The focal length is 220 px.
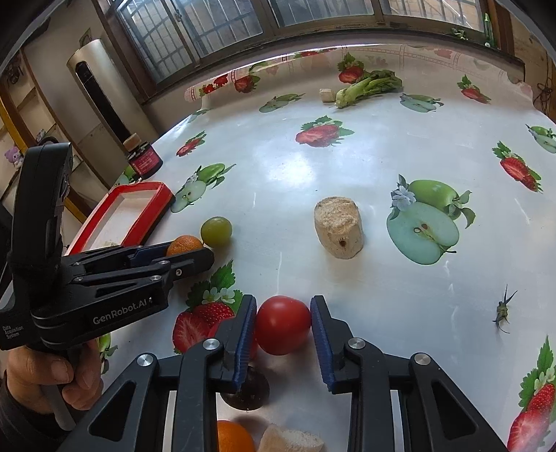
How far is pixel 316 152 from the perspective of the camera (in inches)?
9.55

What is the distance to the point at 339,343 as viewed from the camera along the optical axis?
75 millimetres

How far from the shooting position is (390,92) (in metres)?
0.315

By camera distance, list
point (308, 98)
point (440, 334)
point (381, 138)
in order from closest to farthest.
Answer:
point (440, 334) → point (381, 138) → point (308, 98)

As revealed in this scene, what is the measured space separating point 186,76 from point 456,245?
183.5 centimetres

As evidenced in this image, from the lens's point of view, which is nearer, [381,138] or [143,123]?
[381,138]

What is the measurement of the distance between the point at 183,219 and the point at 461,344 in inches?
11.09

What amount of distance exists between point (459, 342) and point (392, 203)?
119 mm

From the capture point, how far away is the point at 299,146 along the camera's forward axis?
26.2 cm

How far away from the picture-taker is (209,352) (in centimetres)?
6.9

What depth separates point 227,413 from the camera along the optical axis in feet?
0.336

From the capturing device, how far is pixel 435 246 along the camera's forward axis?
13.2cm

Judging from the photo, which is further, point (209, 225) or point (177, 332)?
point (209, 225)

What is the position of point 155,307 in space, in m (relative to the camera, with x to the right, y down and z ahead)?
(-0.065, 0.042, 0.100)

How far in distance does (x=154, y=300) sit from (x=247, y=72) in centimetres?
48.1

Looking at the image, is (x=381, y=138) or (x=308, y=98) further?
(x=308, y=98)

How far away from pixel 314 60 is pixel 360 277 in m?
0.477

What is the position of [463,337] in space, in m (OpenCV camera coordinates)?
(0.112, 0.064, 0.087)

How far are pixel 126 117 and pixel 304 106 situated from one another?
183.5cm

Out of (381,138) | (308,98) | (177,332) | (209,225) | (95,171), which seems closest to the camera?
(177,332)

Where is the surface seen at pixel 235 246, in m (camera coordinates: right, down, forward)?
(-0.036, 0.017, 0.190)

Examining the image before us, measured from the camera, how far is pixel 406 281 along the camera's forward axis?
0.410 ft

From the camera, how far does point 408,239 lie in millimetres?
143
